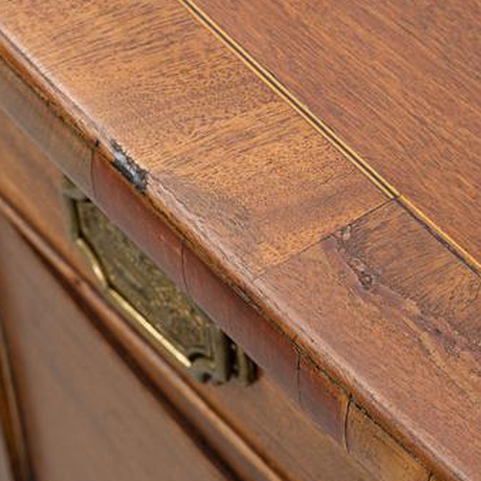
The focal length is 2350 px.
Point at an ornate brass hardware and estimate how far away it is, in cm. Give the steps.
Location: (152, 297)
Endpoints: (63, 185), (244, 383)
Apparent size = sqrt((244 - 63)^2 + (383 - 185)^2) = 268 px
Actual size ≈ 8.1 cm
Depth = focal length * actual size / apparent size = 2350 * 8.1 / 268 = 71.0 cm
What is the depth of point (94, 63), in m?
0.652
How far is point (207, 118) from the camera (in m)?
0.643
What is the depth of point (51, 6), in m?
0.667
